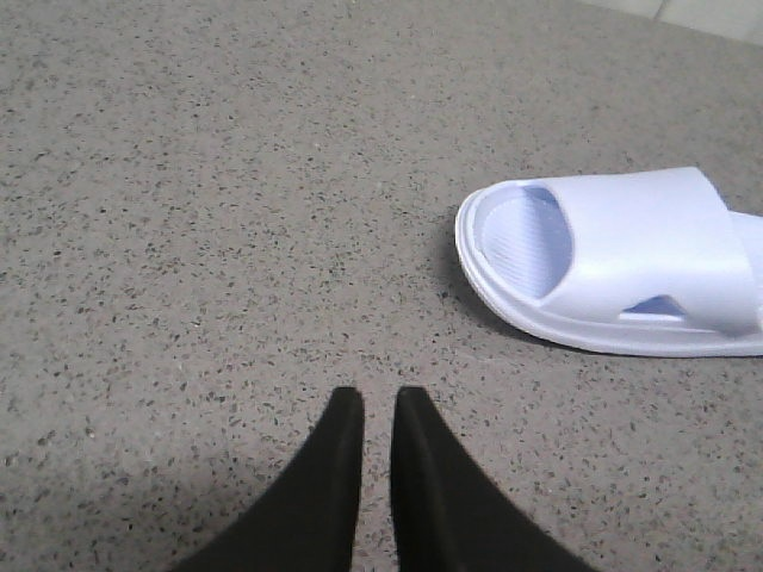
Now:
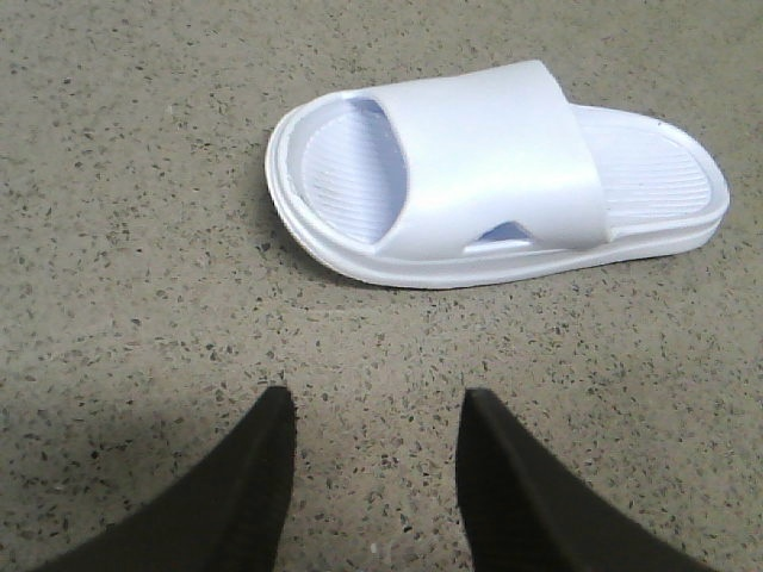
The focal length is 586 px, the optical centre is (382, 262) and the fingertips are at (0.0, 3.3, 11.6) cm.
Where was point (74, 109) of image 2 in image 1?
[314, 178]
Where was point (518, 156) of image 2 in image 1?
[673, 240]
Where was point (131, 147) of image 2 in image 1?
[350, 209]
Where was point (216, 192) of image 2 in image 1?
[409, 248]
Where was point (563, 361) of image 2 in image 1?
[709, 437]
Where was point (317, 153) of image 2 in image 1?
[494, 224]
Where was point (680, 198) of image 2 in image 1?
out of view
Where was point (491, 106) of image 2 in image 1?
[650, 199]
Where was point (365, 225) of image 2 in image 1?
[529, 286]
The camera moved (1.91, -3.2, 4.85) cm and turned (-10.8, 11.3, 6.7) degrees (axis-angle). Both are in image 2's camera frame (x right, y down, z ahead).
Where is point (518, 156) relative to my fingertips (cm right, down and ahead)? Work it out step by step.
Same point in image 1: (673, 240)
Lens distortion: small
Without the rotation = (673, 240) rotated by (10.8, -11.3, -6.7) degrees = (536, 107)
Parallax in y = 107 - 156 = -49 px
Pixels from centre = 107 - 262 = -155 px
Depth = (focal length · move down - pixels from centre · move ahead) / parallax = (586 · (-3.2) - (-155) · 4.85) / (-49) = (-1875.2 - (-751.75)) / (-49) = -1123.45 / (-49) = 22.9 cm
Right of the camera = (x - centre x) · depth / focal length = (518 - 382) · 22.9 / 586 = 5.3 cm
Down from the camera = (y - centre y) · depth / focal length = (156 - 262) · 22.9 / 586 = -4.1 cm
Offset = (right, down, depth) - fingertips = (5.3, -4.1, 22.9) - (0.0, 3.3, 11.6) = (5.3, -7.4, 11.3) cm
If I closed now, would that point be between the fingertips? no
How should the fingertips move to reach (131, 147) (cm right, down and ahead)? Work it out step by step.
Same point in image 1: (350, 209)
Lens distortion: small
Without the rotation = (350, 209) rotated by (10.8, -11.3, -6.7) degrees = (215, 102)
Parallax in x = 215 - 131 = 84 px
Pixels from centre = 215 - 382 = -167 px
Depth = (focal length · move right - pixels from centre · move ahead) / parallax = (586 · 1.91 - (-167) · 4.85) / 84 = (1119.26 - (-809.95)) / 84 = 1929.21 / 84 = 23.0 cm
Right of the camera ≈ -9.7 cm
Down from the camera ≈ -4.5 cm
Offset = (right, down, depth) - fingertips = (-9.7, -4.5, 23.0) - (0.0, 3.3, 11.6) = (-9.7, -7.8, 11.4) cm
If I closed now, would that point be between the fingertips? no
